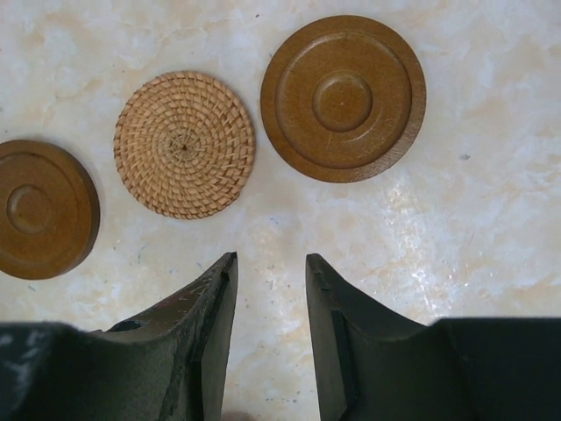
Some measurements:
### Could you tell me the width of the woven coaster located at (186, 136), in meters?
approximately 0.106 metres

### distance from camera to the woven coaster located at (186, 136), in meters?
approximately 0.248 metres

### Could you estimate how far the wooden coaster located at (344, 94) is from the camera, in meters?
approximately 0.231 metres

